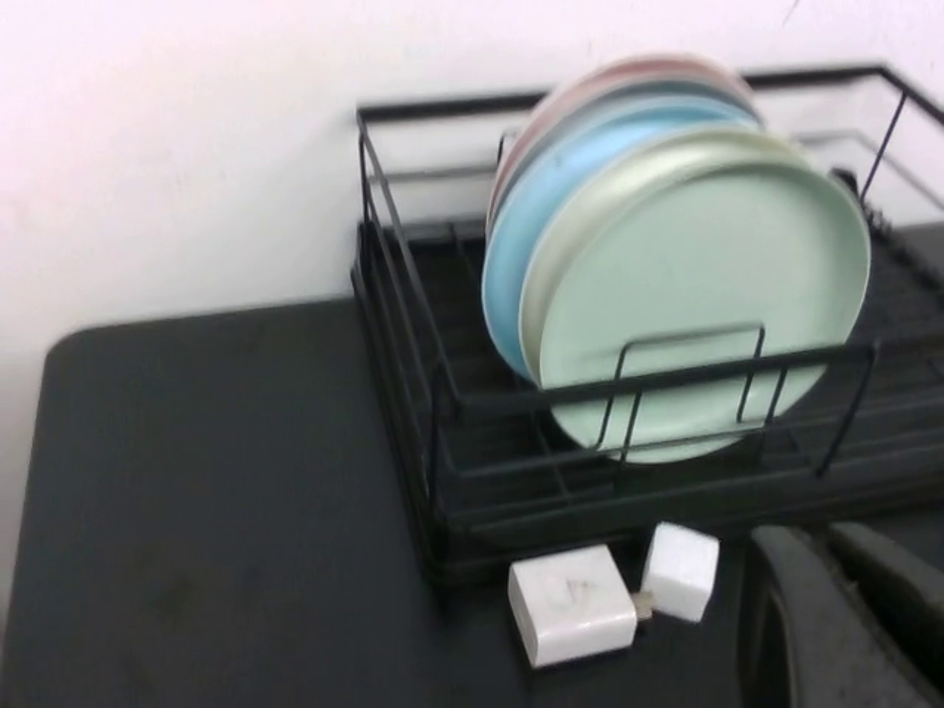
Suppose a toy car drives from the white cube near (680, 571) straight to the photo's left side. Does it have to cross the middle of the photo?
yes
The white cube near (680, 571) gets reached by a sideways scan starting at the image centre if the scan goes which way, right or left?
right
